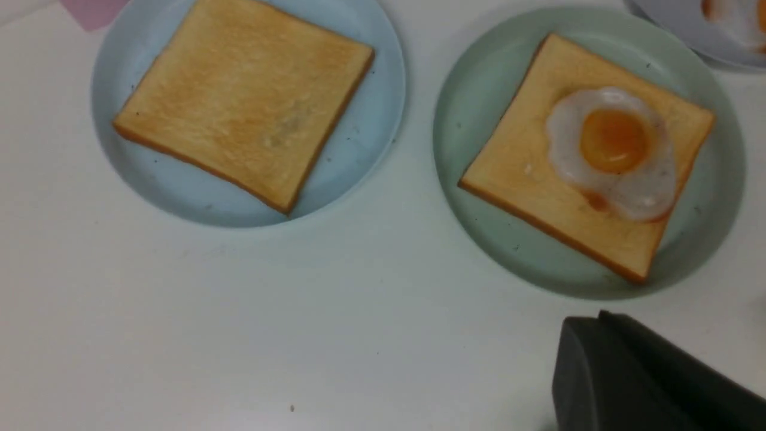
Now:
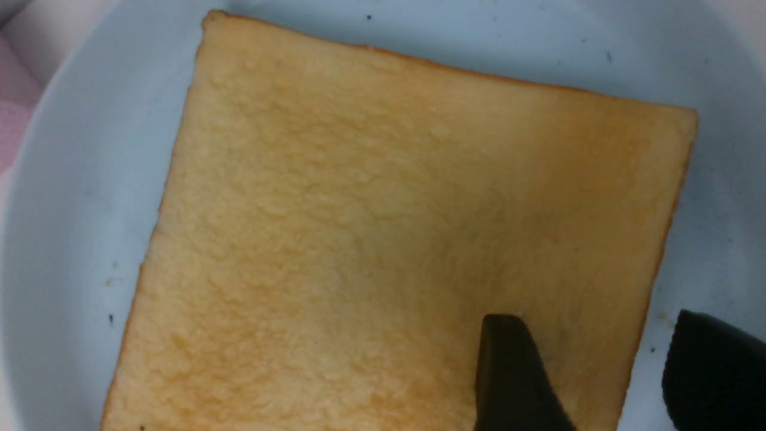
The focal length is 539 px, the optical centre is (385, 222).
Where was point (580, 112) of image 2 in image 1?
[333, 39]
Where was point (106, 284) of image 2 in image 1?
[132, 76]
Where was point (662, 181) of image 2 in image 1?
[356, 67]
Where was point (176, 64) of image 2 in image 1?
out of view
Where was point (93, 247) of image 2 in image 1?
[131, 60]
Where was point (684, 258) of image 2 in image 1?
[368, 108]
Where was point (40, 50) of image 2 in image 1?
out of view
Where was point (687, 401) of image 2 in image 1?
on the gripper
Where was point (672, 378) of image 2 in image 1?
on the gripper
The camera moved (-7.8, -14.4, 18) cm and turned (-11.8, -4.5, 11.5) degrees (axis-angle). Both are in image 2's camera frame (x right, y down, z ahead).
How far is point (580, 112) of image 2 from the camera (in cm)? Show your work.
Match in image 1: (333, 39)
Lens distortion: small
Without the rotation = (333, 39) rotated by (11.8, 4.5, -11.5) degrees = (322, -82)
Disparity in x = 322 - 580 = -258 px
Pixels from centre = 322 - 385 = -63 px
Depth = (focal length * move right - pixels from centre * move ahead) / disparity = (539 * (-7.8) - (-63) * 18) / (-258) = (-4204.2 - (-1134)) / (-258) = -3070.2 / (-258) = 11.9 cm
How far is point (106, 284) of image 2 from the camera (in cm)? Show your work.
Match in image 1: (132, 76)
Lens distortion: small
Without the rotation = (132, 76) rotated by (11.8, 4.5, -11.5) degrees = (131, 10)
Disparity in y = 10 - 284 = -274 px
Pixels from centre = 10 - 222 = -212 px
Depth = (focal length * move down - pixels from centre * move ahead) / disparity = (539 * (-14.4) - (-212) * 18) / (-274) = (-7761.6 - (-3816)) / (-274) = -3945.6 / (-274) = 14.4 cm
